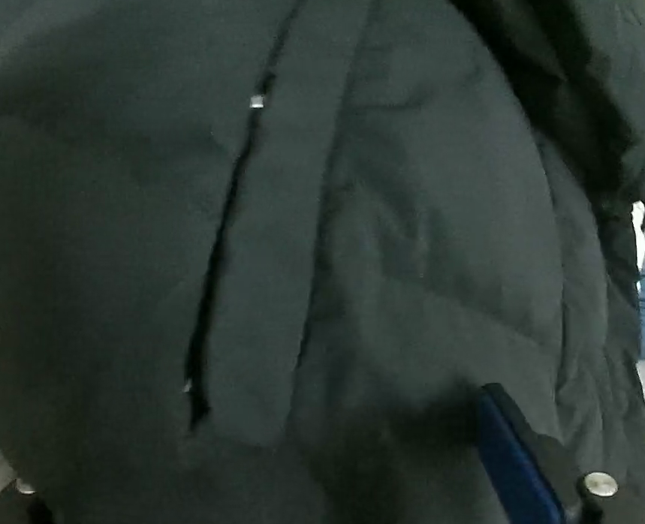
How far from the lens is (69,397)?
0.188 feet

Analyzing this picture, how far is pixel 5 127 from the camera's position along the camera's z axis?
0.055 metres

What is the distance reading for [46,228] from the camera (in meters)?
0.056

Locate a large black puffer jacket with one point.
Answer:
(262, 191)

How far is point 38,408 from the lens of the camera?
0.187ft

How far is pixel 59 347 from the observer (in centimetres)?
5.7

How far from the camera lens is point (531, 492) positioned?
77 millimetres

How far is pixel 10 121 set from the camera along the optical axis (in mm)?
56
